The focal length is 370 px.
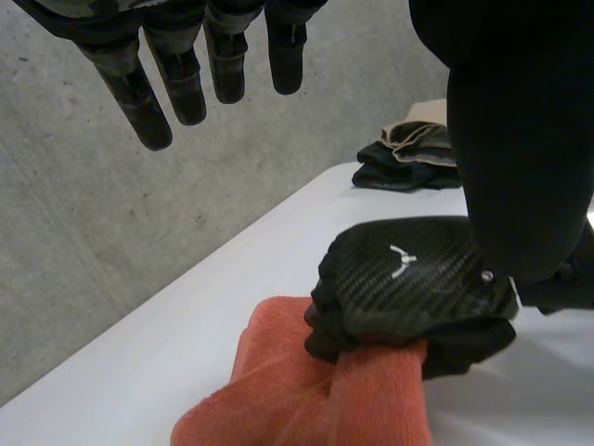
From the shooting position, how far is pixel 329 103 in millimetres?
1024

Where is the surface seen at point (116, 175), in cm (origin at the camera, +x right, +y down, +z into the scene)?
(-31.6, -8.9, 63.0)

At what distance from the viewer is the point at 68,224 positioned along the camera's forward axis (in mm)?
581

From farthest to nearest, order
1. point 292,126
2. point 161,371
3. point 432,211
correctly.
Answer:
1. point 292,126
2. point 432,211
3. point 161,371

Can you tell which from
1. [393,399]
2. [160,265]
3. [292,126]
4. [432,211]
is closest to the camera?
[393,399]

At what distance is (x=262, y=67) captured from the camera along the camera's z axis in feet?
2.797

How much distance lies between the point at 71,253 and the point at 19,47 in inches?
12.35

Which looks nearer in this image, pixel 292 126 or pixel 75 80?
pixel 75 80

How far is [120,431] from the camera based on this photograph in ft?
1.242

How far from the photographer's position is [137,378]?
0.452 metres

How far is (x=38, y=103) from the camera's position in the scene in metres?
0.550

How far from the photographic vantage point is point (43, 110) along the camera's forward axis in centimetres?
55.4

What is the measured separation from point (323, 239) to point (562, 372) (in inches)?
15.25

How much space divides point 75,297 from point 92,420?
9.53 inches

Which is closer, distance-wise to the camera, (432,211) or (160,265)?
(432,211)

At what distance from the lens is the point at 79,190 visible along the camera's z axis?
1.938ft

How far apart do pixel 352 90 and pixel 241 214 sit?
55.2cm

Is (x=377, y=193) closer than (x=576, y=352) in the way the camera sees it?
No

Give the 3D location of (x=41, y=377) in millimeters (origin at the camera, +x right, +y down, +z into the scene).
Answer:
(-396, 234, 557)

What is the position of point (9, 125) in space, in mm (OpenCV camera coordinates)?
(-420, -146, 526)

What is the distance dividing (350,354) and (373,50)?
117.1 cm

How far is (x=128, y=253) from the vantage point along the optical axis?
25.50 inches

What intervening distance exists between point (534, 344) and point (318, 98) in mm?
840
